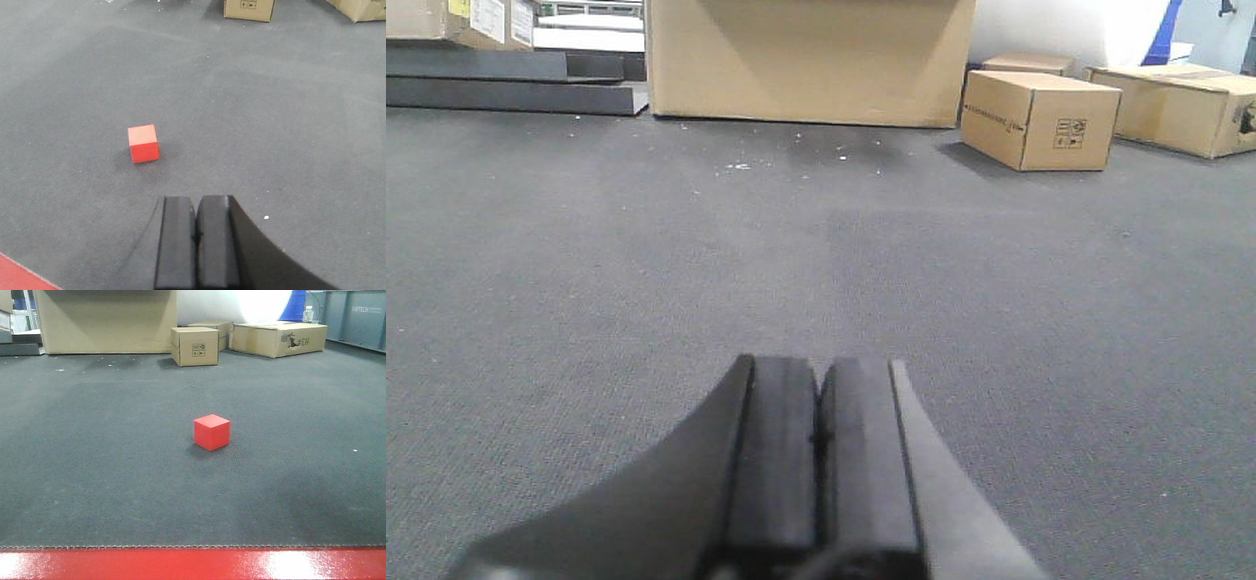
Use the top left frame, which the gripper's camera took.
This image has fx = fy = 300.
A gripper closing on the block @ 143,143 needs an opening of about 3.6 cm.
